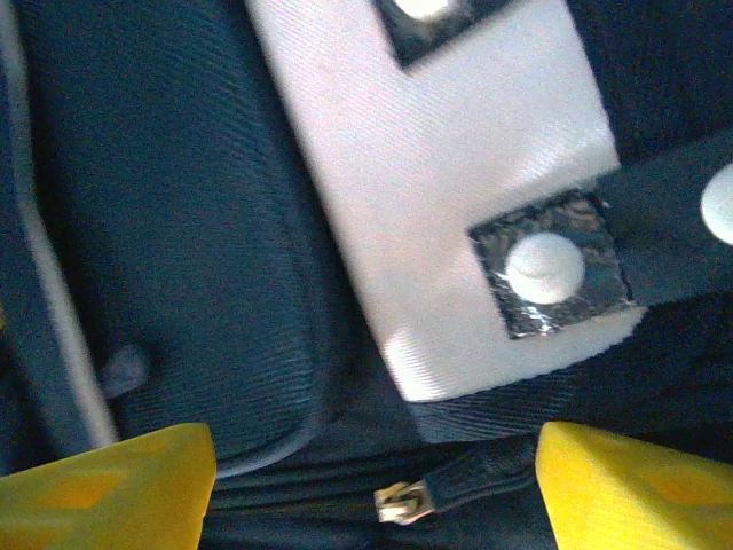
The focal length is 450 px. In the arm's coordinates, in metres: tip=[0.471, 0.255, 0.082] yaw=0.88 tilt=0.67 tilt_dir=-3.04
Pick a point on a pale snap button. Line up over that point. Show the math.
Pale snap button: pixel (544, 269)
Where the gripper would land: (414, 419)
Error right in the image ≈ 0.031 m
Error up in the image ≈ 0.036 m
Image right, in the arm's axes = (cos(yaw), sin(yaw)) = (cos(0.88), sin(0.88)) = (0.637, 0.771)
Image up, in the arm's axes = (-sin(yaw), cos(yaw)) = (-0.771, 0.637)
Move = error right × image right + error up × image up = 0.031 × (0.637, 0.771) + 0.036 × (-0.771, 0.637) = (-0.008, 0.047) m
Target = tip + move = (0.471, 0.255) + (-0.008, 0.047) = (0.463, 0.302) m
Distance to move = √((-0.008)² + 0.047²) = 0.048 m
Lined up to begin with (within 0.02 m)? 0.048 ≥ 0.02, so no
